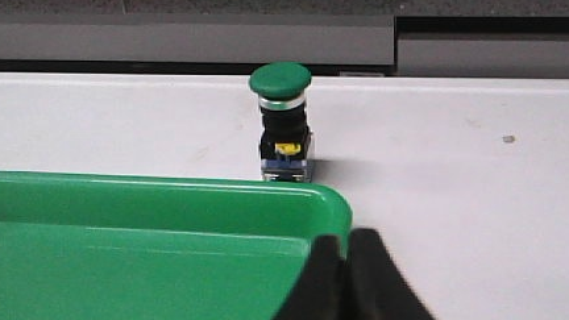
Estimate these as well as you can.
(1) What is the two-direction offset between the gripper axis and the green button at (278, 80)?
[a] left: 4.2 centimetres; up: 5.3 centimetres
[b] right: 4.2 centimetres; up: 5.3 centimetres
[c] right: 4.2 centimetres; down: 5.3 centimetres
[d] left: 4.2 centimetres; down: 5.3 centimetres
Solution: d
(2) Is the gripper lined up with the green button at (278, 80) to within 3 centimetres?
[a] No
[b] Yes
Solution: a
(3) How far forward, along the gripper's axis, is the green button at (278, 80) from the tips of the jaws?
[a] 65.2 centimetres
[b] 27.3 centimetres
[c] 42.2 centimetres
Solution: b
